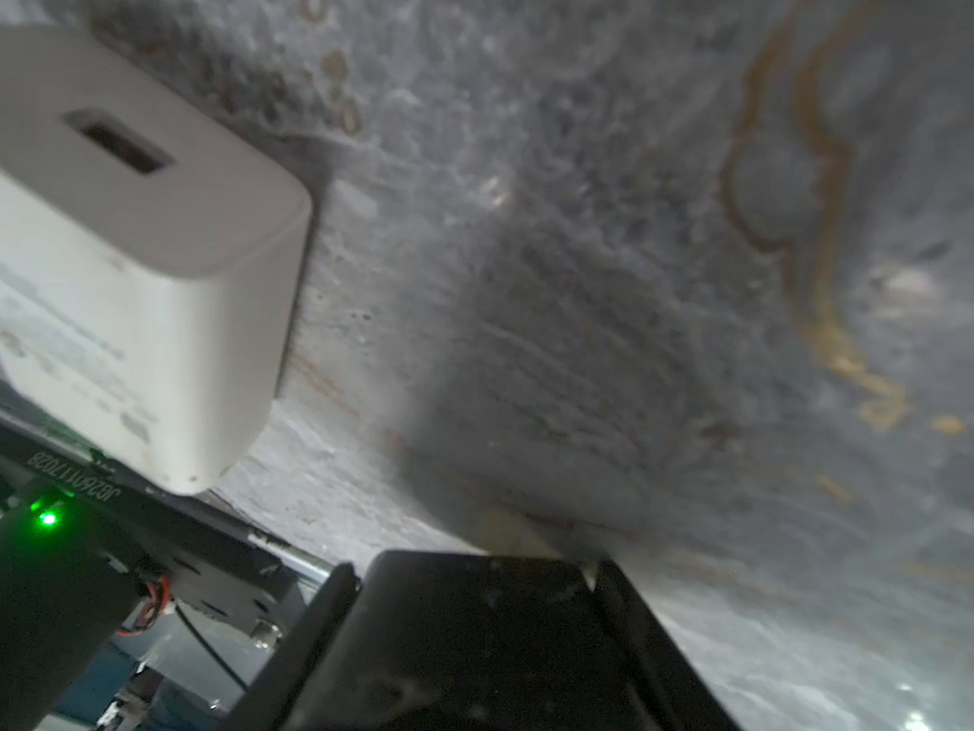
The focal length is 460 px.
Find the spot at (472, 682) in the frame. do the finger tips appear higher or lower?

higher

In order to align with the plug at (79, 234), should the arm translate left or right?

left

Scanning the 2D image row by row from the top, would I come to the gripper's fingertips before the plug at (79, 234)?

no

